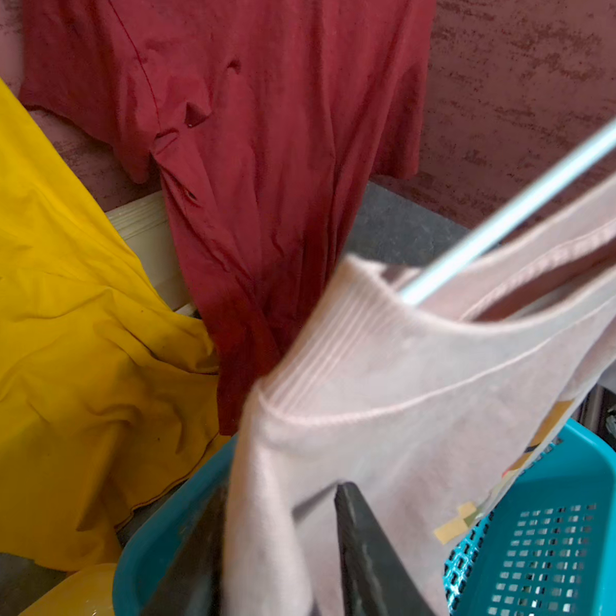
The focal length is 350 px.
Operator: Give the lateral move that would center the gripper on the yellow shirt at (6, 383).
[A] right: 0.263 m
[B] left: 0.263 m
Robot: B
Operator: what's the forward distance to the yellow shirt from the fingertips along the gripper's axis
[A] 0.113 m
[B] 0.198 m
Robot: B
